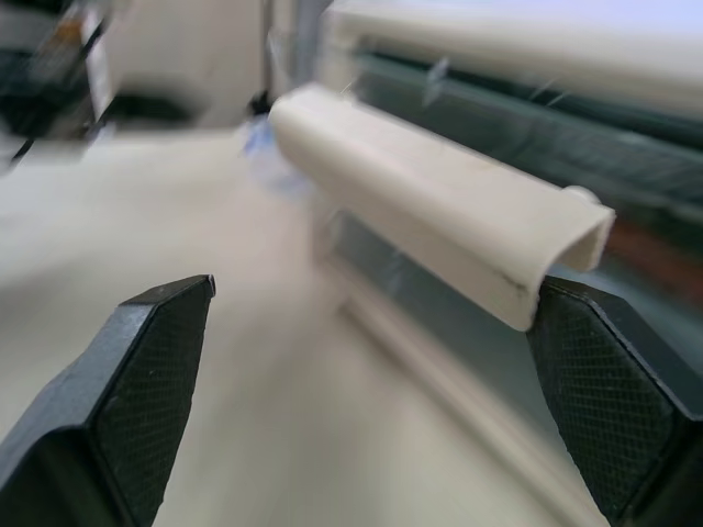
Length of the straight line joining the surface at (366, 142) and the surface at (633, 408)? -> Around 102 millimeters.
Quick one: the surface at (493, 183) or the surface at (364, 284), which is farther out from the camera? -> The surface at (364, 284), I'd say.
Find a handle and give the pixel. -> (438, 209)
